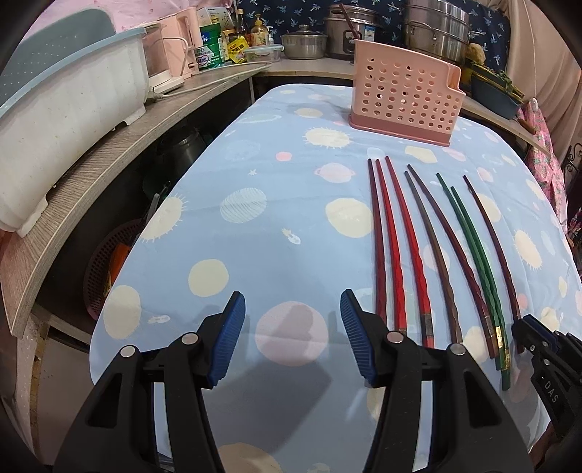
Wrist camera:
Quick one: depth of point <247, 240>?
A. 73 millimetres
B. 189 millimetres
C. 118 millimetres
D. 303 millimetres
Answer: B. 189 millimetres
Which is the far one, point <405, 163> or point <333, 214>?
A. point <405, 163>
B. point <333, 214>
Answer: A. point <405, 163>
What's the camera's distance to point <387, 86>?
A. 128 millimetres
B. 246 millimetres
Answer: B. 246 millimetres
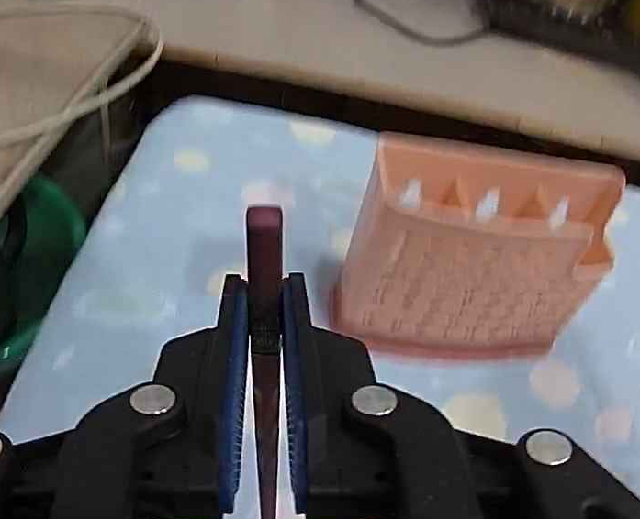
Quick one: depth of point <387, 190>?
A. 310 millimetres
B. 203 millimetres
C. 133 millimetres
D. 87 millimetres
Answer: A. 310 millimetres
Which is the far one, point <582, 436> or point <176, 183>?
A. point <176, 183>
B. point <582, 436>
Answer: A. point <176, 183>
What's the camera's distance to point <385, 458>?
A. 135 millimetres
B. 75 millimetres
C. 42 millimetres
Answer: B. 75 millimetres
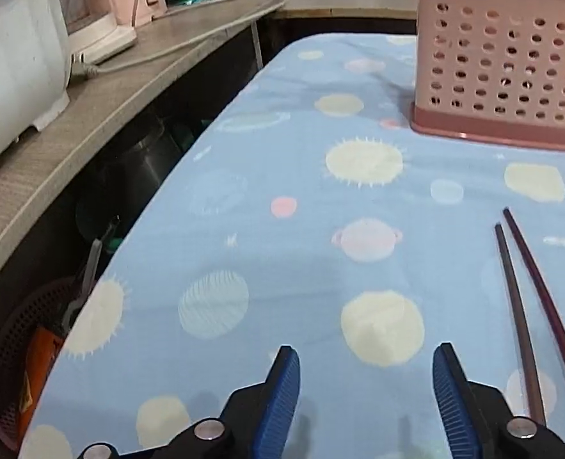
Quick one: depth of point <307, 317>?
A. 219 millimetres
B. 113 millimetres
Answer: A. 219 millimetres
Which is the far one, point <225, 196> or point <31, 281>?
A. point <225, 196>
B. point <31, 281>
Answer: B. point <31, 281>
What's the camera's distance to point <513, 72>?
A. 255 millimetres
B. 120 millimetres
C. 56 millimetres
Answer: A. 255 millimetres
